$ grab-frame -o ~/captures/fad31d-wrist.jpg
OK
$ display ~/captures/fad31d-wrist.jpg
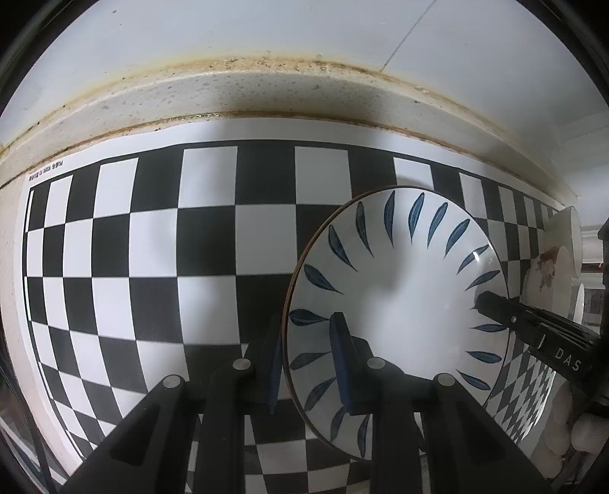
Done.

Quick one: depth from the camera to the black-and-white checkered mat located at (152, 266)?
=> about 0.13 m
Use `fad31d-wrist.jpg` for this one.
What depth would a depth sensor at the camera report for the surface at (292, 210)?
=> about 0.15 m
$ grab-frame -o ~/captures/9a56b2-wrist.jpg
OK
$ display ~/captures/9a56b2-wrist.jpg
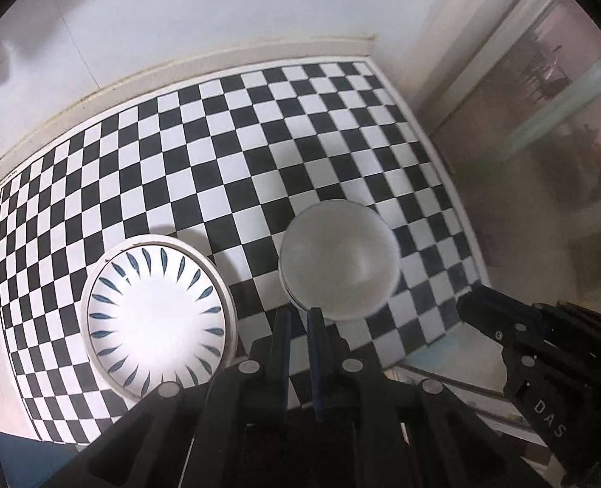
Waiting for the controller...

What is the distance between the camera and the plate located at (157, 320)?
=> about 0.27 m
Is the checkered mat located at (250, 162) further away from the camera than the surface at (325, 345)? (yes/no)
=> yes
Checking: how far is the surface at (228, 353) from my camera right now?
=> about 0.26 m
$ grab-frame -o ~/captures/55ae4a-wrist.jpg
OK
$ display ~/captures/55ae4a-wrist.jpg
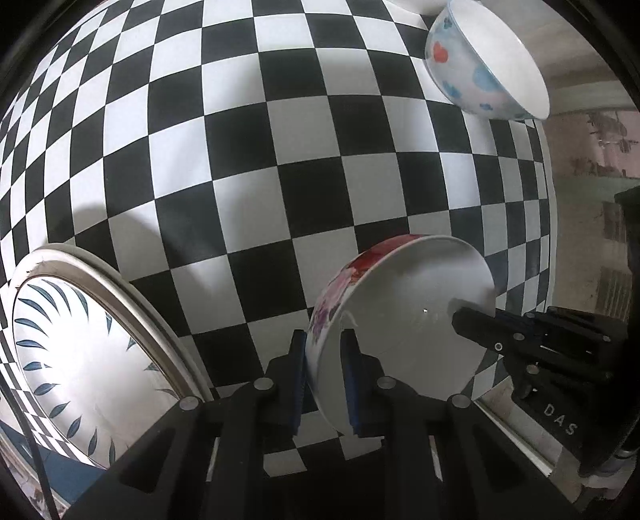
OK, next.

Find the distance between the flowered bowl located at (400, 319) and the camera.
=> about 0.15 m
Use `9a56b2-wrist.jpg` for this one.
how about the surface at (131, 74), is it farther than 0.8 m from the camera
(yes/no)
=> no
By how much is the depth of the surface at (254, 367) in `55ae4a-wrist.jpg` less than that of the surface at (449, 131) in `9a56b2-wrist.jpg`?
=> 0.31 m
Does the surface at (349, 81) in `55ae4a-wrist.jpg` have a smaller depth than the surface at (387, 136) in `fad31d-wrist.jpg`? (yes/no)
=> yes
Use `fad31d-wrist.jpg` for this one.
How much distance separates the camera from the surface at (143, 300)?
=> about 0.13 m
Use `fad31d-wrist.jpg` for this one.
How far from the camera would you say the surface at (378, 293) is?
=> about 0.15 m
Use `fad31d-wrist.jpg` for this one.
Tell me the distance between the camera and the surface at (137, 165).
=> about 0.13 m
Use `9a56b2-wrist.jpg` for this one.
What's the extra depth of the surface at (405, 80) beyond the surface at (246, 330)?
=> about 0.16 m
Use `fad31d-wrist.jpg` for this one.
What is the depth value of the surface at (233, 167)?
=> about 0.15 m
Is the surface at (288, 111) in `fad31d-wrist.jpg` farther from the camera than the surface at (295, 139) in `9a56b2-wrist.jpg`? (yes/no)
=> no
